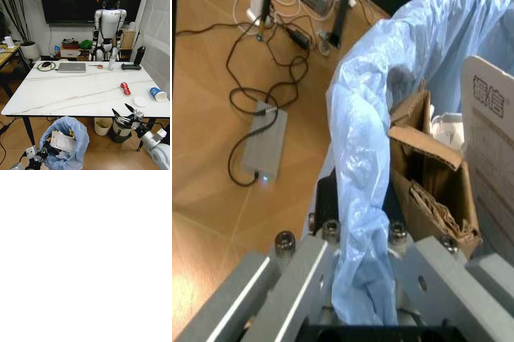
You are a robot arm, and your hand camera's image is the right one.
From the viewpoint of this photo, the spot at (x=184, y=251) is 26.7 in away.
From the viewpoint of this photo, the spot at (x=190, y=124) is 32.8 in away.
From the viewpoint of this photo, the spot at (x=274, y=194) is 34.7 in away.
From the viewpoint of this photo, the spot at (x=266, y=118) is 37.1 in away.
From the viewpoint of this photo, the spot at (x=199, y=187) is 30.2 in away.
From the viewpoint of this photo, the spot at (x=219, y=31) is 41.8 in away.
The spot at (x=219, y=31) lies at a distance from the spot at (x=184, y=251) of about 30.8 in.
